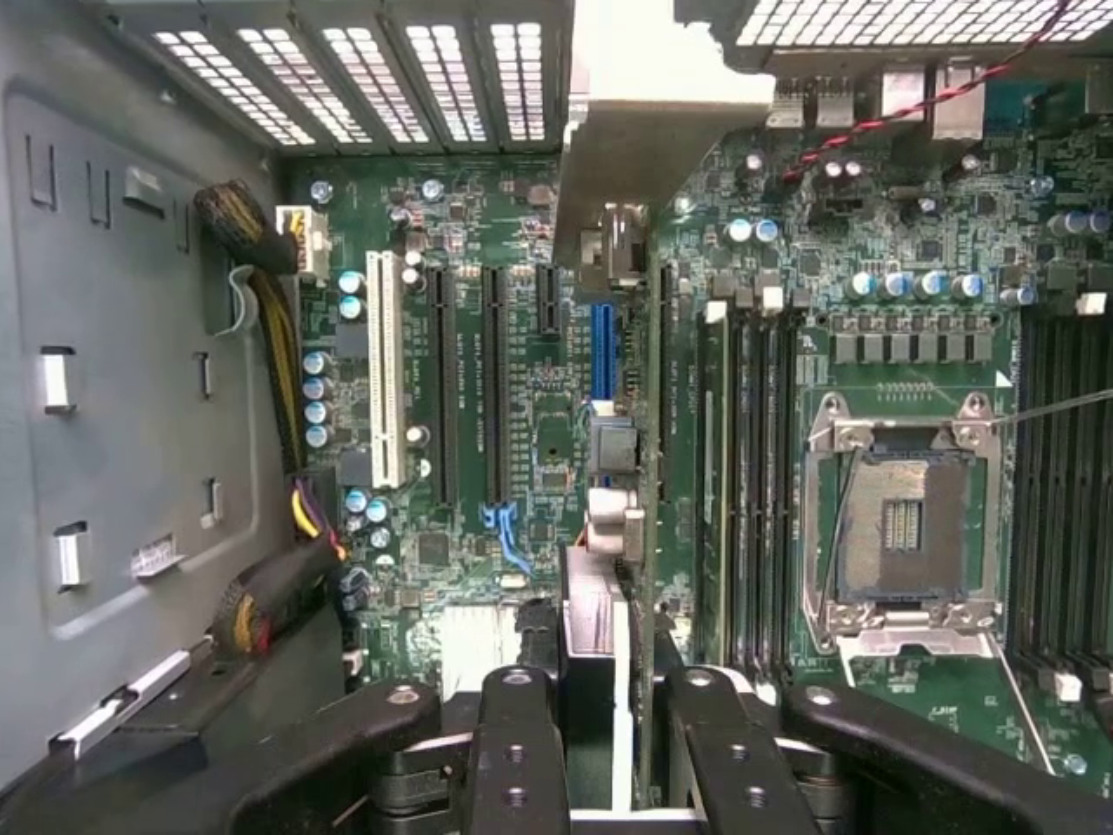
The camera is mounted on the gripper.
Locate an open CPU socket with one point. If something is missing from the image, reply "n/a". [905, 522]
From this vantage point, how far off is the small capacitors located at [319, 392], in meters? If something is missing from the image, reply "n/a". around 0.253 metres
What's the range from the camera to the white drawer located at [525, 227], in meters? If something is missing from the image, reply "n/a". n/a
